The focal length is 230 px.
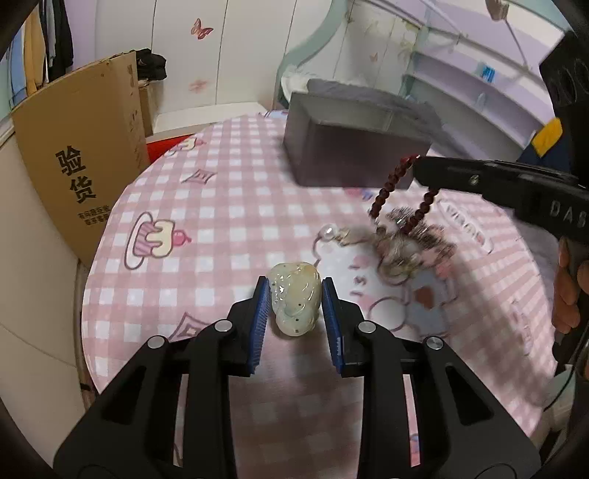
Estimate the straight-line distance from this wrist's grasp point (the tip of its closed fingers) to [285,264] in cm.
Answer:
1.4

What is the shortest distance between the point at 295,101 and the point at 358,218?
0.133 m

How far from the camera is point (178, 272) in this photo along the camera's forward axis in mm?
130

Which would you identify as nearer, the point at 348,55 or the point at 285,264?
the point at 285,264

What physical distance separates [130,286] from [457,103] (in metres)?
1.967

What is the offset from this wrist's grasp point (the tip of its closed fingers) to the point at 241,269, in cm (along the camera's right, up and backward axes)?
(-3.5, 0.7, -1.2)

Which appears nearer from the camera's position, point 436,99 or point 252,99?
point 252,99

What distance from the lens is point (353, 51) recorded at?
47.22 inches

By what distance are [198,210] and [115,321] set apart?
0.347ft

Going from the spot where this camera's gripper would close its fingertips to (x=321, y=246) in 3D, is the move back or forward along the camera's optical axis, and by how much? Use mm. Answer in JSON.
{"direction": "forward", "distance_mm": 37}

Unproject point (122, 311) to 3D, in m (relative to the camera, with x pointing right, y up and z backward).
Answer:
(-0.107, -0.052, -0.102)

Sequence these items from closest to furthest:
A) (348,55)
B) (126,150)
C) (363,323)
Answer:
(363,323)
(126,150)
(348,55)

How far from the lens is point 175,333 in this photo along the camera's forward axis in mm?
104

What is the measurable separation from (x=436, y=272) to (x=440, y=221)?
80 mm

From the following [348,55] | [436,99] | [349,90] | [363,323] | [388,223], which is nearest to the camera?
[363,323]

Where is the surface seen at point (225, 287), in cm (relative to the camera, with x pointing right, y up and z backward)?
(-4.3, -3.7, -13.1)

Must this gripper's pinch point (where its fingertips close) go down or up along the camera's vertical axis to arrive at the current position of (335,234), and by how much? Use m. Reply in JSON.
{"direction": "up", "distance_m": 0.029}

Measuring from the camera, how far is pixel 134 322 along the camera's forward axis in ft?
0.330

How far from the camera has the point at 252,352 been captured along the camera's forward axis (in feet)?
0.225

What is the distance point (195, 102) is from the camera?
110.2 cm

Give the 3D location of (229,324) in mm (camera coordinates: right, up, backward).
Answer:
(-24, -36, -76)

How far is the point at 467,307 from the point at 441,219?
0.109 m

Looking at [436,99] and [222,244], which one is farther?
[436,99]

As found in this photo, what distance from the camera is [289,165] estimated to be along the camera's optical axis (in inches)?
9.16

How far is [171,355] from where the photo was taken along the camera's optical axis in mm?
61

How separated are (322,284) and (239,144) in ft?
0.658

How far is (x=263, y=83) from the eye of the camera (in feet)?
3.932
